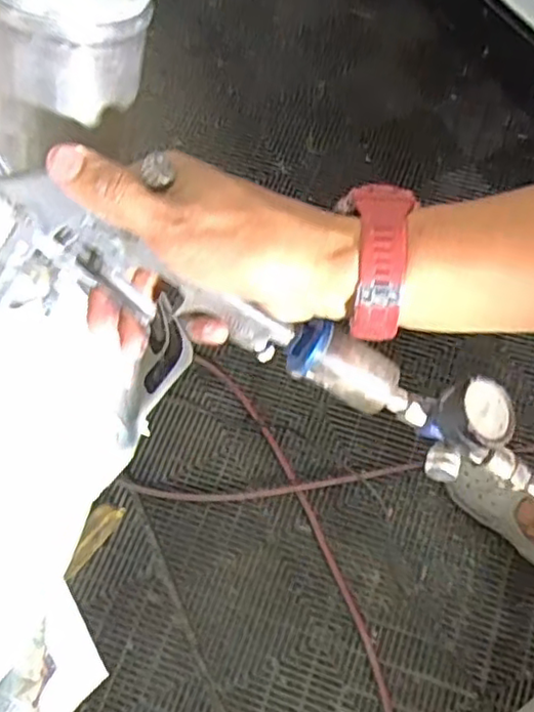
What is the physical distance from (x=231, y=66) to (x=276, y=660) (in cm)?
136.2

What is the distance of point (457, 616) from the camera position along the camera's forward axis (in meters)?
1.187

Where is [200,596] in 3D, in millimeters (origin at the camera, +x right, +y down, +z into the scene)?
(-124, 447, 1245)

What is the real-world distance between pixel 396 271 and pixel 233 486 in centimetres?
105.9

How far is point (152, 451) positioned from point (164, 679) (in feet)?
1.398

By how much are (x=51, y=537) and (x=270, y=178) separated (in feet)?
3.910

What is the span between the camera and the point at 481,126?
1.736m

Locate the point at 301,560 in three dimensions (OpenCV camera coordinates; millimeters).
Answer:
(66, 387, 1266)

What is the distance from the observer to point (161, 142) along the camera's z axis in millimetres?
1801

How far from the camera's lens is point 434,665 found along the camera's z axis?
1.160 m

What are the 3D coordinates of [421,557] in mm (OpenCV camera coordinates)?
(282, 368, 1221)

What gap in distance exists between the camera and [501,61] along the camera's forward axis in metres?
1.347

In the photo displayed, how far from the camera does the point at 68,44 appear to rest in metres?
0.320

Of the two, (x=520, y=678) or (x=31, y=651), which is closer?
(x=31, y=651)

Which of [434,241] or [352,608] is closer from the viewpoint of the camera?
[434,241]

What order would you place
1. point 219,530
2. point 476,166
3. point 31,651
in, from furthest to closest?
point 476,166 > point 219,530 > point 31,651

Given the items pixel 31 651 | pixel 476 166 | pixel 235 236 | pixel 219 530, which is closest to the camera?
pixel 235 236

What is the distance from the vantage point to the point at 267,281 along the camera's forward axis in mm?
329

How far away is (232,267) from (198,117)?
1.564m

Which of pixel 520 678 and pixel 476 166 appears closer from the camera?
pixel 520 678

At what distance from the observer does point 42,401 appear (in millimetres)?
924

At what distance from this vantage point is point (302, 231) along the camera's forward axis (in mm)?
323

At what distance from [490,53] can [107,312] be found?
4.132 ft
